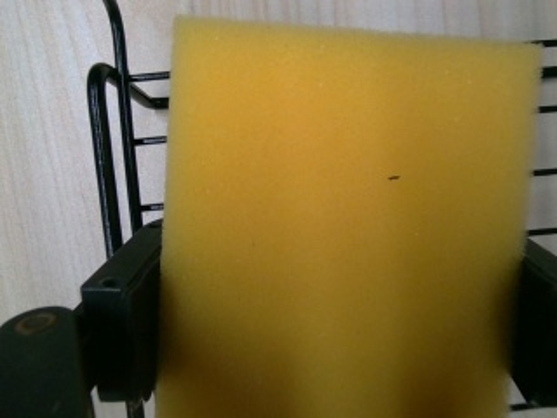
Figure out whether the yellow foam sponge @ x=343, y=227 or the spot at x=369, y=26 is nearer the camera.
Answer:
The yellow foam sponge @ x=343, y=227
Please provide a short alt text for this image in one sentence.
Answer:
A gripper holds a yellow foam block above a black wire rack on a light wood-grain surface.
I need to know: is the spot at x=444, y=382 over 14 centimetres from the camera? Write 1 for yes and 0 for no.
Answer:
0
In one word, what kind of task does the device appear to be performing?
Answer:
Grasping
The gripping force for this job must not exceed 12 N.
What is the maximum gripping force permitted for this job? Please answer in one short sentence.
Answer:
The maximum permitted gripping force is 12 N.
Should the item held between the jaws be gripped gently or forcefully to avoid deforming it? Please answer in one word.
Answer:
Gently
